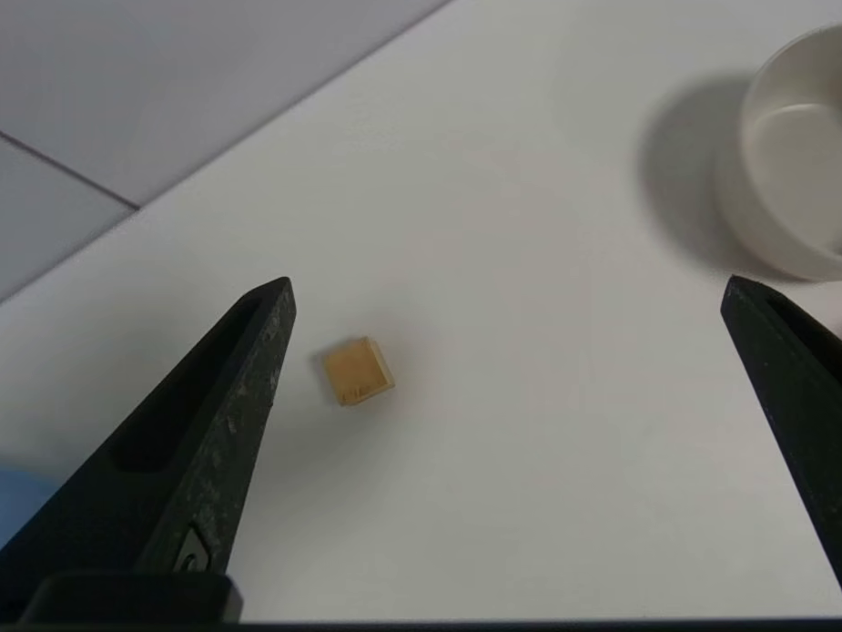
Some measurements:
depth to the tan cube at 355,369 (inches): 11
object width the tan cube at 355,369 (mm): 28
